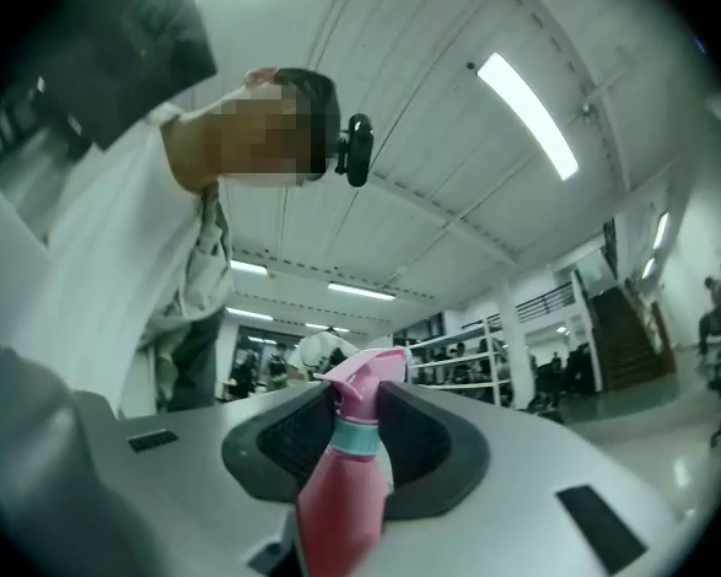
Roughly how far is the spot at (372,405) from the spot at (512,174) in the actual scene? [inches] Straight line: 96 in.
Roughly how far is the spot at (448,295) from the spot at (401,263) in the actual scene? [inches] Straight line: 65 in.
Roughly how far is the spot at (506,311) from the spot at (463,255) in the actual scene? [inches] Straight line: 47 in.
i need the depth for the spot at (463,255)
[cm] Maybe 275 cm.
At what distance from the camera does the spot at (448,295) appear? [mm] 3912 mm or so.
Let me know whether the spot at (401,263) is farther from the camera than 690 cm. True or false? false
